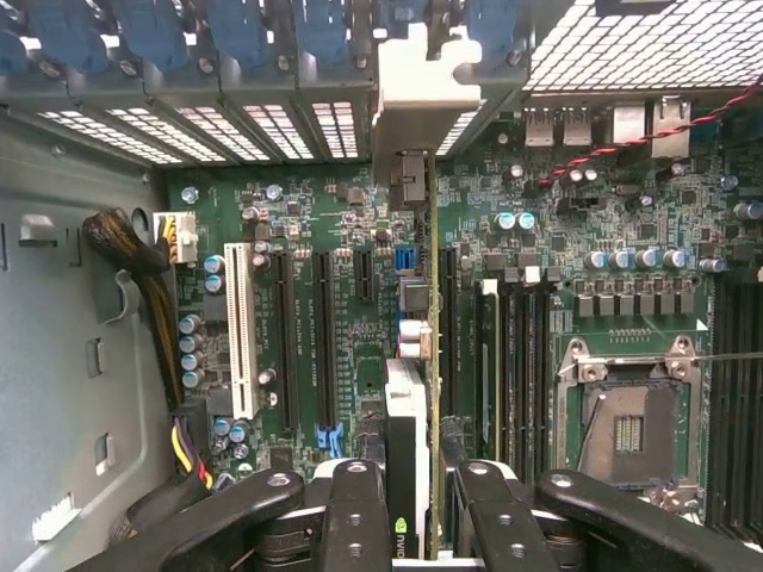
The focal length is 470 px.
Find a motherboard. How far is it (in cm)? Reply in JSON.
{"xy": [576, 279], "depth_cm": 23.8}
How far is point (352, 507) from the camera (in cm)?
8.9
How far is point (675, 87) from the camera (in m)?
0.195
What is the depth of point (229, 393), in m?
0.236
